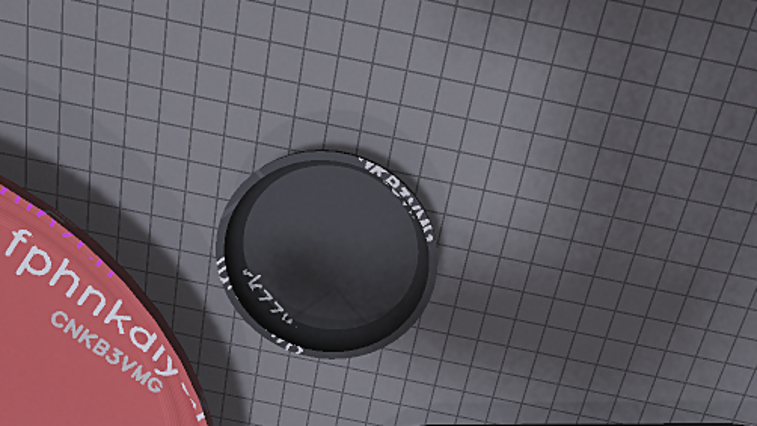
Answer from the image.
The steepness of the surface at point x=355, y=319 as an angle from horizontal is 2°.
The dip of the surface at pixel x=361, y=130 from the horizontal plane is 0°.
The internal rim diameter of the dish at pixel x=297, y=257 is 2.5 inches.
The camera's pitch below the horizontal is 71°.
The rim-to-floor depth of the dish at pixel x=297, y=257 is 0.3 inches.
